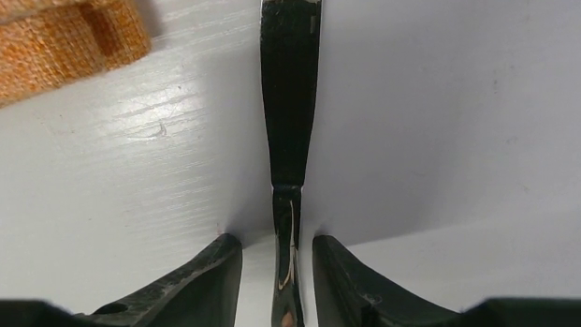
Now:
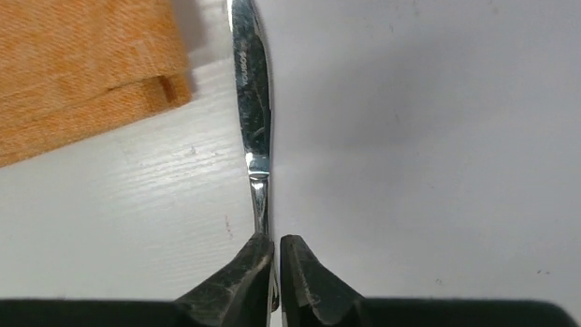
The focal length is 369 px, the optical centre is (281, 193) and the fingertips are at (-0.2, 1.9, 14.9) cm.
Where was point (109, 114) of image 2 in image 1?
out of view
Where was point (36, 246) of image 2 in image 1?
out of view
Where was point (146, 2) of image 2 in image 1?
out of view
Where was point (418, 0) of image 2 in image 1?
out of view
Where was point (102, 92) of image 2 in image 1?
out of view
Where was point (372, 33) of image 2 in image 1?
out of view
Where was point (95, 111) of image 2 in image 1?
out of view
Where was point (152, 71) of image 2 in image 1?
out of view
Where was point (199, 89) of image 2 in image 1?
[165, 31]
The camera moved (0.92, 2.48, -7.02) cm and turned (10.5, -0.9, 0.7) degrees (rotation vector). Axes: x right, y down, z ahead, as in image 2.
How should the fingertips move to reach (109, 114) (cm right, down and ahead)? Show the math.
Same point in image 1: out of view, so can't triangulate
Depth ≈ 15.7 cm
Right of the camera = (x - centre x) × depth / focal length = (109 - 281) × 15.7 / 369 = -7.3 cm
Down from the camera = (y - centre y) × depth / focal length = (114 - 193) × 15.7 / 369 = -3.4 cm
From the fingertips = (right, down, depth) - fingertips = (-7.3, -3.4, 15.7) - (-0.2, 1.9, 14.9) = (-7.1, -5.3, 0.8) cm
Between the fingers? no
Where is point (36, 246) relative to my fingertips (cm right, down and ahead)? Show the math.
Same point in image 1: out of view, so can't triangulate
Depth ≈ 21.8 cm
Right of the camera ≈ -14.7 cm
Down from the camera ≈ 3.2 cm
From the fingertips = (right, down, depth) - fingertips = (-14.7, 3.2, 21.8) - (-0.2, 1.9, 14.9) = (-14.5, 1.3, 6.9) cm
Between the fingers? no
